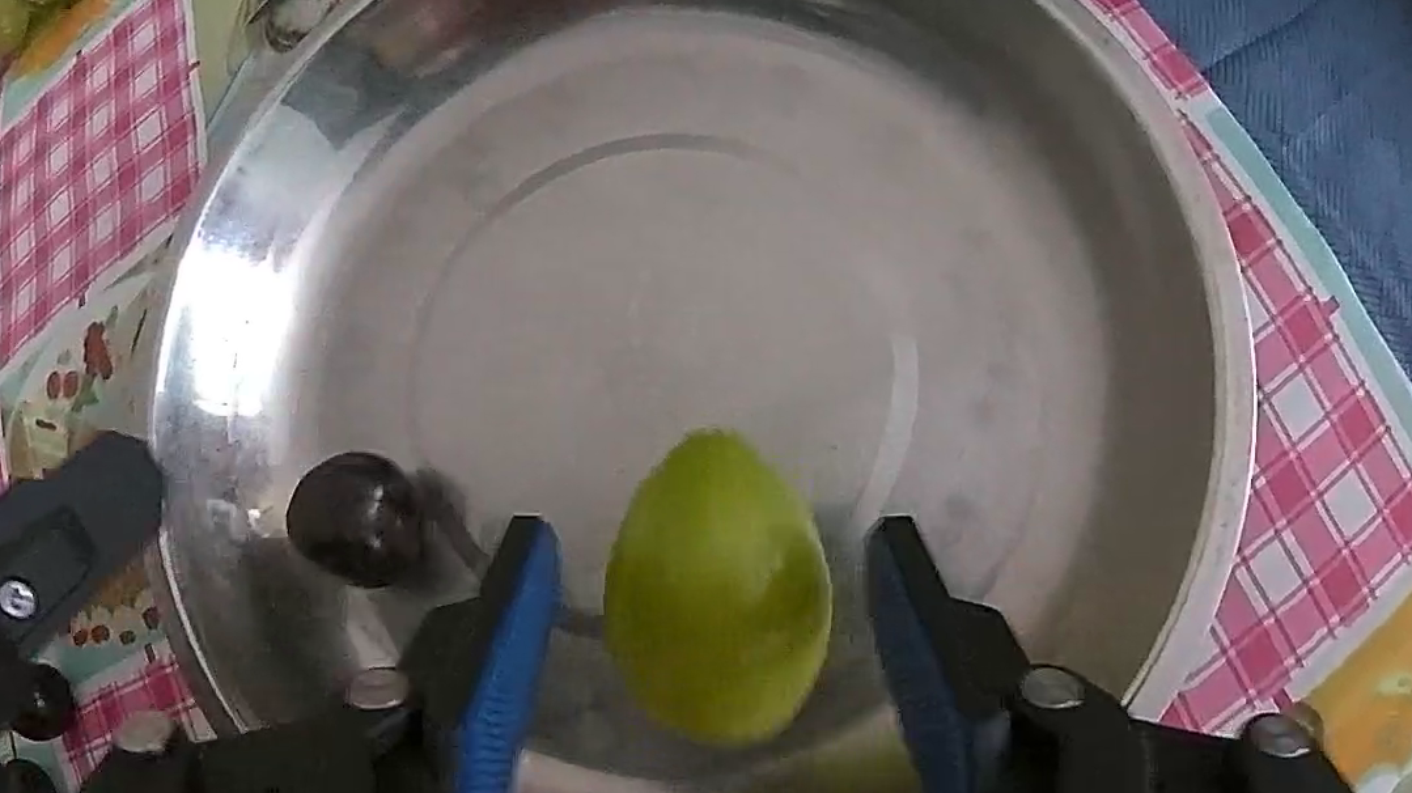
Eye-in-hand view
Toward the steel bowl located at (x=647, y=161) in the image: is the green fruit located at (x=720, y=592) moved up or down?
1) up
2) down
1
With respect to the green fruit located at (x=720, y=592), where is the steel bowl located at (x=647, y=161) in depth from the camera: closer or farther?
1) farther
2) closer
1
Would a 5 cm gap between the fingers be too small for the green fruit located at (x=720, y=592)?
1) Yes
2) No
2
